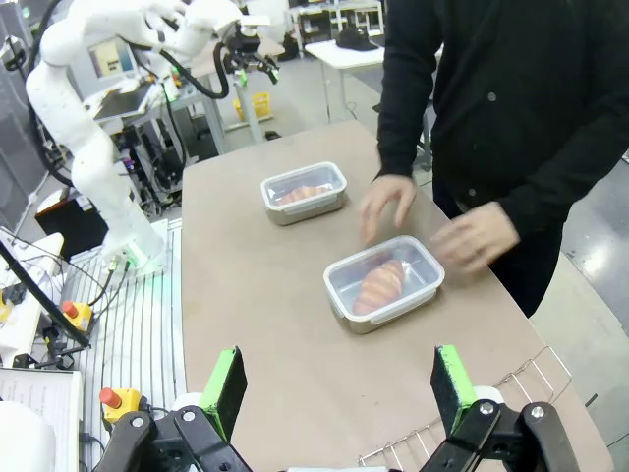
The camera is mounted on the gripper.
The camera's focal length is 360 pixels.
pixel [384, 438] vs pixel [214, 247] closest	Pixel [384, 438]
distance between pixel [214, 247] and pixel [467, 122]	600 mm
pixel [283, 66] range from camera	4669 mm
lens-to-pixel [146, 147] distance	2357 mm
sensor-to-pixel [94, 299] distance	919 mm
pixel [598, 410] observed depth	1028 mm
